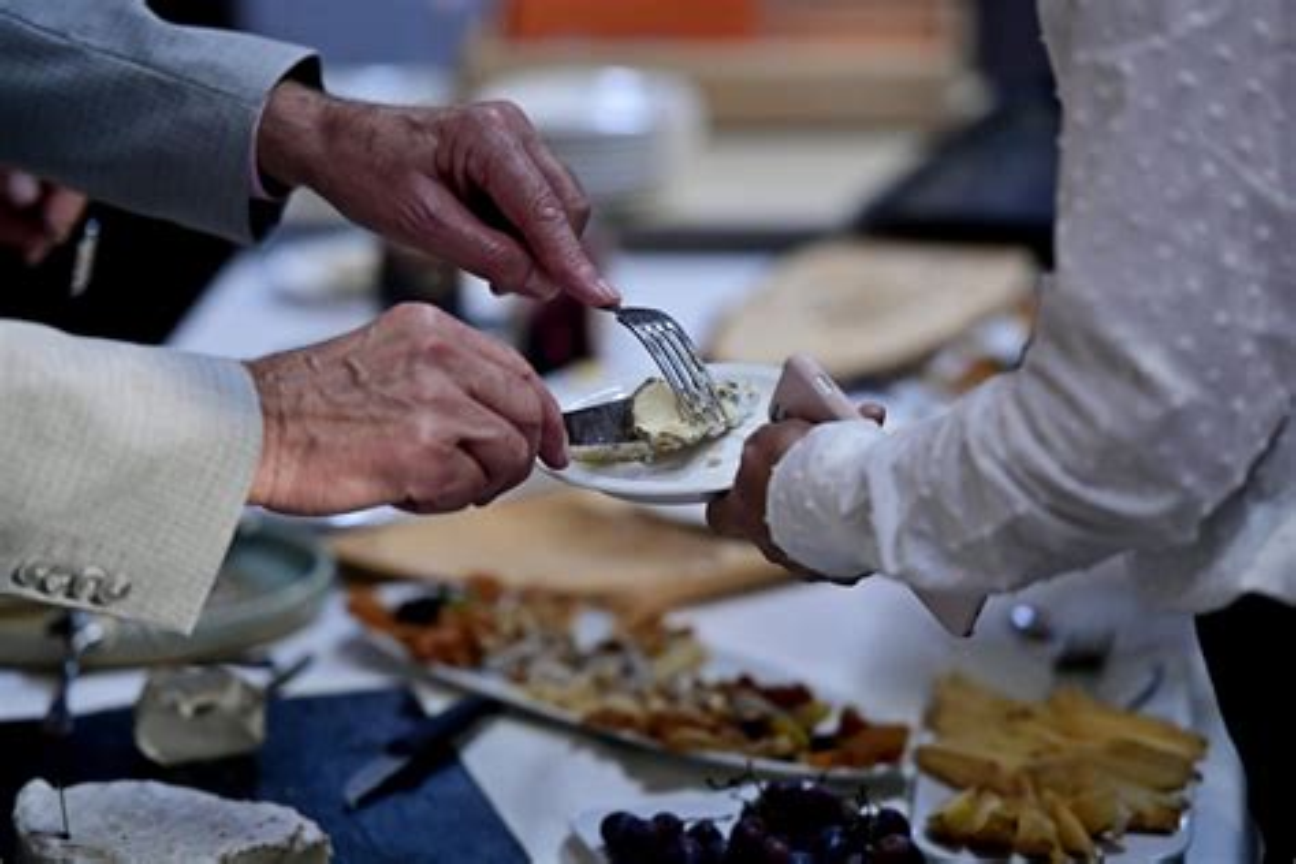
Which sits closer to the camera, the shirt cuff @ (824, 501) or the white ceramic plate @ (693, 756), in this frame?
The shirt cuff sits closer.
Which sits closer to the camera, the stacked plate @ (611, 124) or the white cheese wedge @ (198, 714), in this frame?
The white cheese wedge sits closer.
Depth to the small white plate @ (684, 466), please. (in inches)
69.8 inches.
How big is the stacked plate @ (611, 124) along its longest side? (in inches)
I make the stacked plate @ (611, 124) about 7.9 inches.
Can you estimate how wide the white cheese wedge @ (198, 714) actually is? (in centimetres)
Approximately 6.9 centimetres.
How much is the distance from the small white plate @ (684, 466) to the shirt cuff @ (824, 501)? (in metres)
Looks like 0.160 metres.
